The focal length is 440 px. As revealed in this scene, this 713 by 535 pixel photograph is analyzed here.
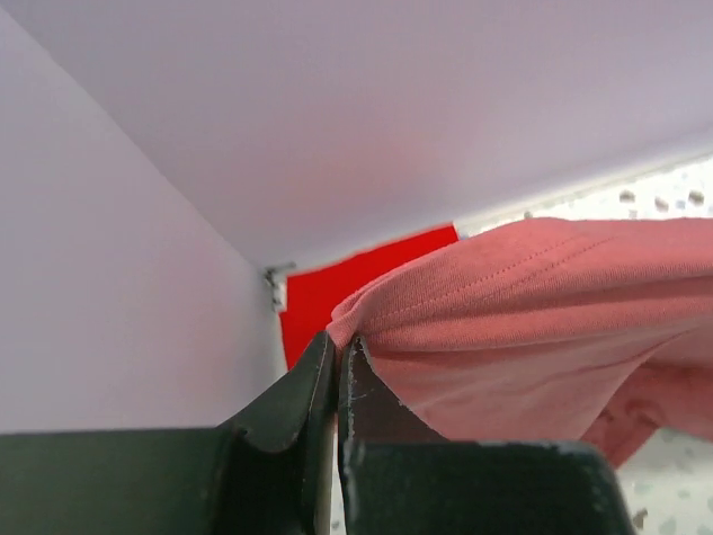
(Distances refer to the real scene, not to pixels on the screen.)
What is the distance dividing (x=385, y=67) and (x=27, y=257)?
0.35 metres

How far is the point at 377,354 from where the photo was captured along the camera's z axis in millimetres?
142

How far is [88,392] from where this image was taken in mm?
337

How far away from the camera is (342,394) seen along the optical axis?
9.3 cm

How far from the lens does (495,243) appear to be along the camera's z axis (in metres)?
0.14

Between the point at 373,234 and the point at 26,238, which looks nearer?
the point at 26,238

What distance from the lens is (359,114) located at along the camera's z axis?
1.571 ft

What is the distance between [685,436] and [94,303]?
1.887 ft

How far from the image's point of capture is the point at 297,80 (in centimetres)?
43.8

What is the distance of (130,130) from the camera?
462 mm

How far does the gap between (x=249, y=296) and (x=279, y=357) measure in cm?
10.5

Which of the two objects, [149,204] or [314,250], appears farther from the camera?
[314,250]

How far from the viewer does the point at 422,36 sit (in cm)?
41.5

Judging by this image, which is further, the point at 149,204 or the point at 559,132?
the point at 559,132

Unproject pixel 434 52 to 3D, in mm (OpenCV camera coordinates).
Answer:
(76, -211, 429)

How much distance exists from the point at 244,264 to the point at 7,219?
36.8cm

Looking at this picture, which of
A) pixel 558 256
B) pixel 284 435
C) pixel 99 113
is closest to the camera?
pixel 284 435

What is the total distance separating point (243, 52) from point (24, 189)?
0.22 metres

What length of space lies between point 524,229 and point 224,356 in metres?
0.47

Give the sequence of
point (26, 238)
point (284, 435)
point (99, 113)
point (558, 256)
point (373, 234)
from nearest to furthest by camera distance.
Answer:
point (284, 435) → point (558, 256) → point (26, 238) → point (99, 113) → point (373, 234)

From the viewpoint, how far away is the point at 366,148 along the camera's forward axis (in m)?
0.52

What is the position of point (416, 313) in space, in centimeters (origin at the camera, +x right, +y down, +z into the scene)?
(1.8, 1.4, 13.4)

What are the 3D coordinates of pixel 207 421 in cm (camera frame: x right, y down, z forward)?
(-16.0, 16.6, 47.2)
